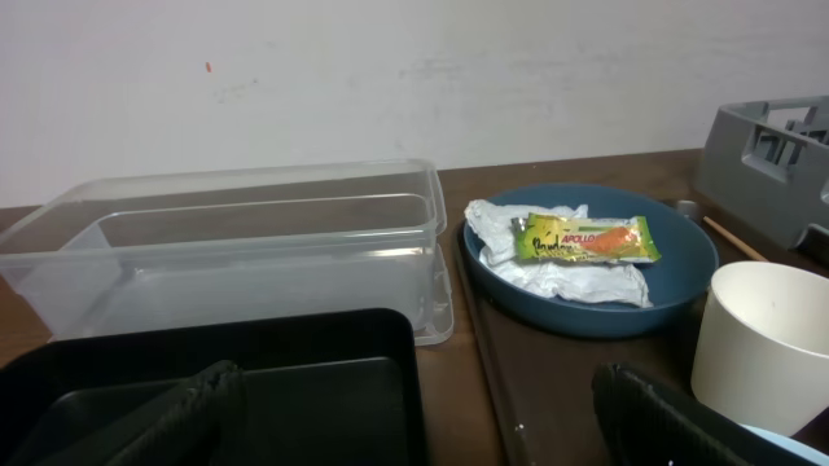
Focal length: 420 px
Which side of the frame should the arm head for if it wants to touch the white tissue at (588, 284): right or left?
Answer:
Right.
If the cup at (760, 360) slid steadily leftward across the picture while the white tissue at (588, 284) stayed put, would their side-to-side gap shrink at first?
Answer:
Yes.
Does the cup at (760, 360) fail to be nearer the lens than the white tissue at (588, 284)?
Answer:
No.
Suppose the image is a map with north at the top. Is the white tissue at (588, 284) north of the cup at (760, 360)?
Answer:
Yes.
